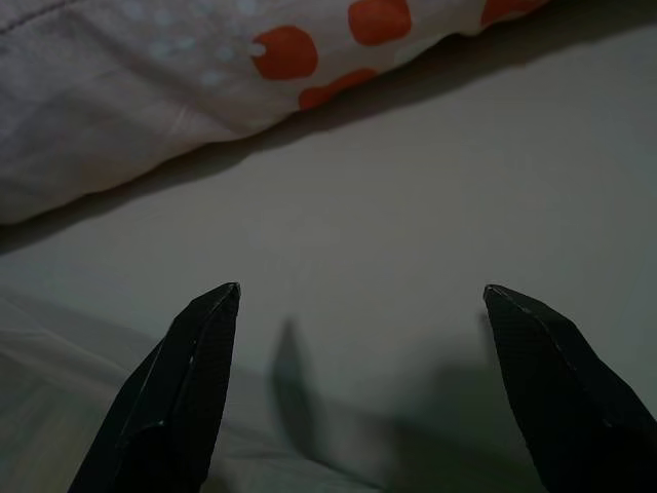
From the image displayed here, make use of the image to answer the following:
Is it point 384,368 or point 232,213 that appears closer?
point 384,368

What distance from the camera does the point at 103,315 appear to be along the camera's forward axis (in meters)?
0.189

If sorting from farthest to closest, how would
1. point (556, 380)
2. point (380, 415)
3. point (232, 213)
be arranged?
point (232, 213) > point (380, 415) > point (556, 380)

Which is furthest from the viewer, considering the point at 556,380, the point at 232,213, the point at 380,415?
the point at 232,213

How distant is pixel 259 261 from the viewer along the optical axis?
0.178 meters

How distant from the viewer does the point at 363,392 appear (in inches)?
5.70

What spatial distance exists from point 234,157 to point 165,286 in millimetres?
70

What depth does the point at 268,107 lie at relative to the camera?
0.602 ft

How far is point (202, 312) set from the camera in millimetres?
87

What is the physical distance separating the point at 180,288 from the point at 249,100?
0.281 feet

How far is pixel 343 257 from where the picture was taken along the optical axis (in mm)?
170

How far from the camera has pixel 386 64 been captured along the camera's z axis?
184 millimetres

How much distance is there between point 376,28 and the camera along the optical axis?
6.42 inches

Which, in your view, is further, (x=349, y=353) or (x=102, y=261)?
(x=102, y=261)

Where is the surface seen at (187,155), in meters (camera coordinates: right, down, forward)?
(-0.073, -0.046, 0.214)

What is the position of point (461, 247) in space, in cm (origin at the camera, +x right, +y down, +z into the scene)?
(5.0, 0.1, 16.2)

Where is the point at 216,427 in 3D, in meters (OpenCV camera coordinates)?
(-0.023, 0.037, 0.084)

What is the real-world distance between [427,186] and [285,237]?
0.065 metres

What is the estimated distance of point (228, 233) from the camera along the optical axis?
189 mm

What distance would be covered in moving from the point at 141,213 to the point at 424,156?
138 mm

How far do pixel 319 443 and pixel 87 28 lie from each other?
6.81 inches

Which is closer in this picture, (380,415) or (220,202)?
(380,415)

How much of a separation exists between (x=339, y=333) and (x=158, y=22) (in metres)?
0.131
